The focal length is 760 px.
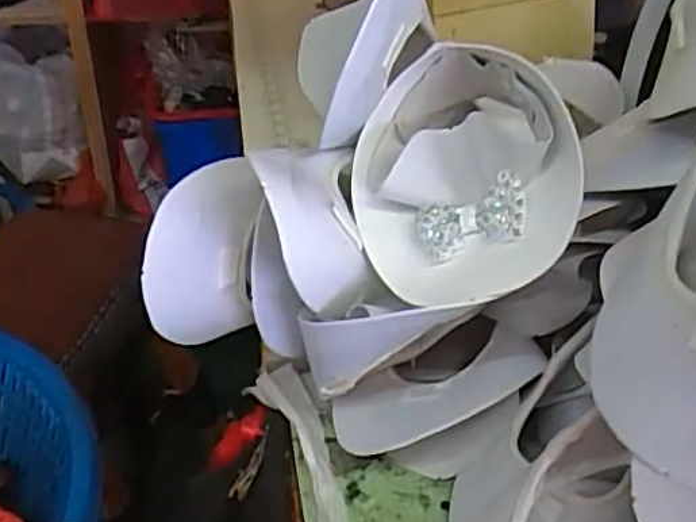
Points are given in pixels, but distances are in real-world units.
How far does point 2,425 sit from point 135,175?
1.165m

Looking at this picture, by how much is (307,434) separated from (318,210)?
133mm

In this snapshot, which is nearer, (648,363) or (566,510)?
(648,363)

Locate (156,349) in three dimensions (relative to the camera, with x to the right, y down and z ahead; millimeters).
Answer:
(-286, 132, 1138)

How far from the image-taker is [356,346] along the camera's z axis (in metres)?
0.368

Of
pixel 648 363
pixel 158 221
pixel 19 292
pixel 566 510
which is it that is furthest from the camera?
pixel 19 292

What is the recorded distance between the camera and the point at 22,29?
180.5 centimetres

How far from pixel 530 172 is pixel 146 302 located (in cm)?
21.3

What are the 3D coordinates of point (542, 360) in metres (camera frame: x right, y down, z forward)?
(0.105, 0.054, 0.413)

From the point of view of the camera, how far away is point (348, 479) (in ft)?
1.384

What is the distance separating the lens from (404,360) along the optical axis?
45.0cm

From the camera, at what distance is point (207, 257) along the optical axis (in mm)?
419

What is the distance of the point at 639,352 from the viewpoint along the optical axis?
0.984ft

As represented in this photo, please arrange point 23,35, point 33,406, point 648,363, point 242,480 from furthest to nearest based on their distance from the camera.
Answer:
1. point 23,35
2. point 33,406
3. point 242,480
4. point 648,363

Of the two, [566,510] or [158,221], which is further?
[158,221]

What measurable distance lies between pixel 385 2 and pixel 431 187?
92 mm

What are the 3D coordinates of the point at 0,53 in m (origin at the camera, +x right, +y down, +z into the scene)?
(-0.792, -0.473, 1.739)

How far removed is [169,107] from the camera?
5.250ft

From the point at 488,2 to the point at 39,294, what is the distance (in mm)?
889

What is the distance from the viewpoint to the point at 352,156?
429 millimetres

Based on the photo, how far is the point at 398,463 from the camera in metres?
0.429

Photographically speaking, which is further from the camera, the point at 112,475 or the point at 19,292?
the point at 19,292

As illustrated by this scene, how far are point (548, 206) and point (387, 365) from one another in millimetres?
153
